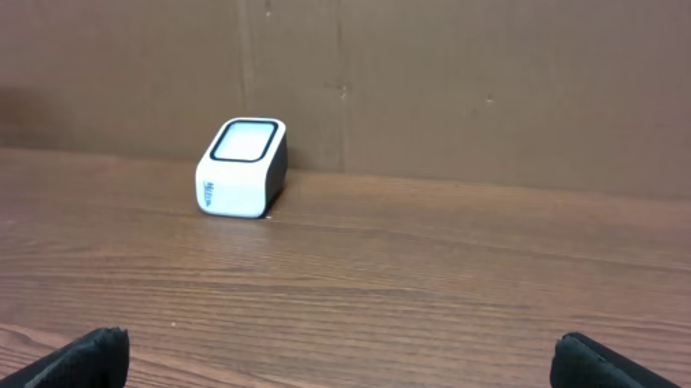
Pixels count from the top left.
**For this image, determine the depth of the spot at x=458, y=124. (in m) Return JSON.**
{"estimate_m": 0.591}

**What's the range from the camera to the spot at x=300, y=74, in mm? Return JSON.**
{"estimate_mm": 616}

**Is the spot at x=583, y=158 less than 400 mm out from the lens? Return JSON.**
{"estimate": false}

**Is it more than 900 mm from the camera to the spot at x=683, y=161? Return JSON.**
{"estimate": false}

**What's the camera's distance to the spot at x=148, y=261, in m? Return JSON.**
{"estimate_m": 0.458}

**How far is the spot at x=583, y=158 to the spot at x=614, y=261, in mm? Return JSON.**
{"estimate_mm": 175}

